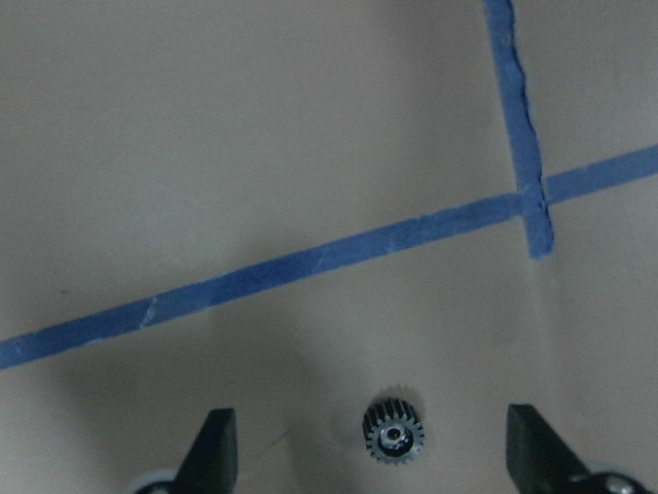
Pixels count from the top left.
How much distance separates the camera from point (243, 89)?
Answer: I'd estimate 151 millimeters.
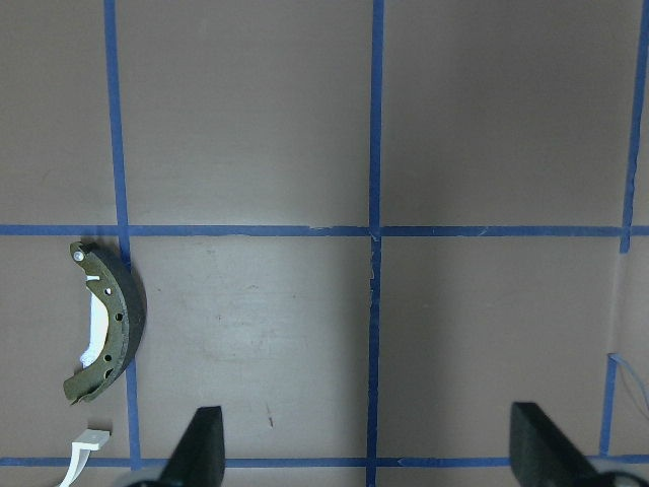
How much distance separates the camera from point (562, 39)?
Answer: I'd estimate 425 millimeters.
